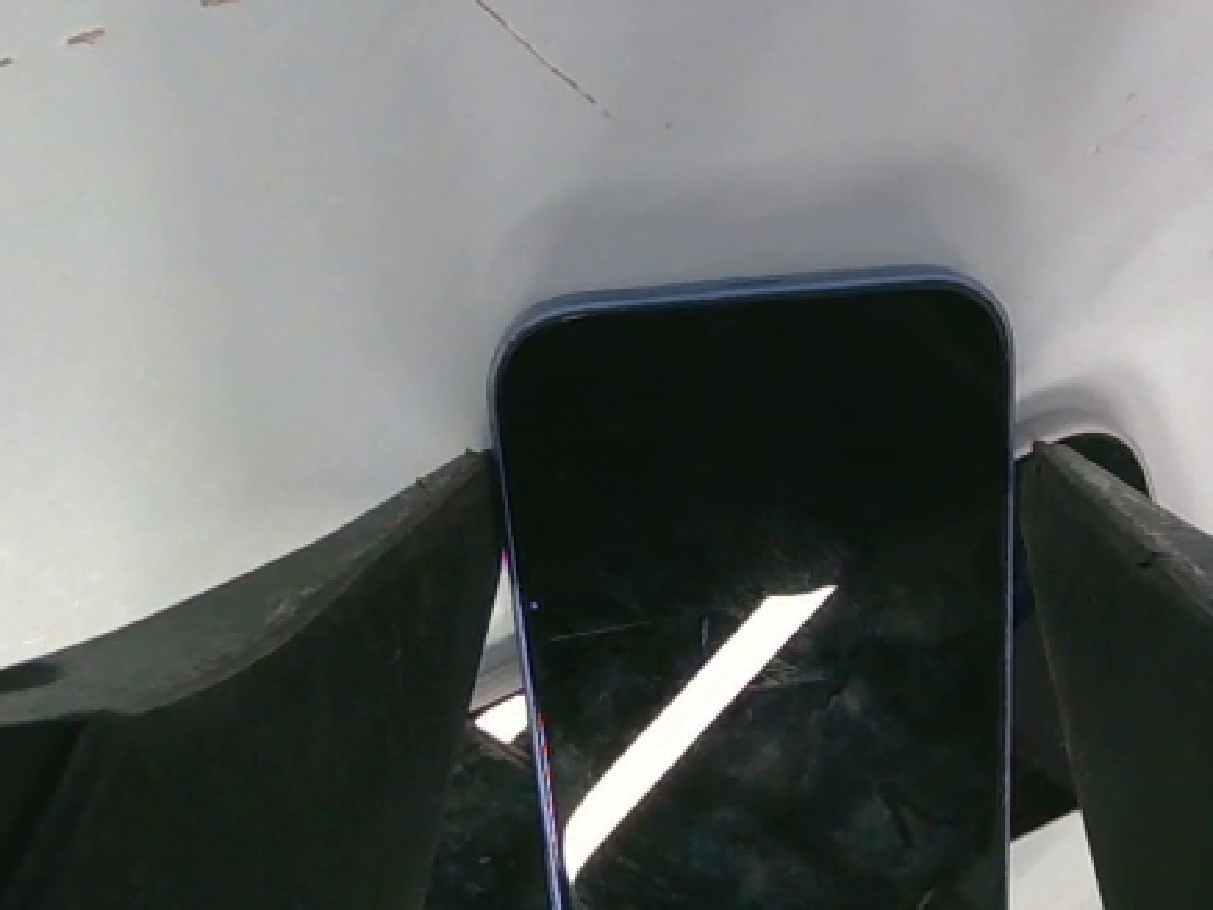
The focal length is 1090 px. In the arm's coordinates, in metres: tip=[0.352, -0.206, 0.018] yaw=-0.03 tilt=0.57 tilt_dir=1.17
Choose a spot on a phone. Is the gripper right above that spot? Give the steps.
Phone: at (756, 475)
Spot straight below the gripper: (756, 481)
Gap right in the picture ≈ 0.000 m
Gap up in the picture ≈ 0.001 m
Picture right, in the arm's axes = (cos(yaw), sin(yaw)) = (cos(-0.03), sin(-0.03)) = (1.000, -0.030)
Picture up, in the arm's axes = (-sin(yaw), cos(yaw)) = (0.030, 1.000)
Move = gap right × picture right + gap up × picture up = 0.000 × (1.000, -0.030) + 0.001 × (0.030, 1.000) = (0.000, 0.001) m
Goal = tip + move = (0.352, -0.206) + (0.000, 0.001) = (0.352, -0.205) m
Distance to move = √(0.000² + 0.001²) = 0.001 m
Lined up (within 0.02 m)? 0.001 < 0.02, so yes
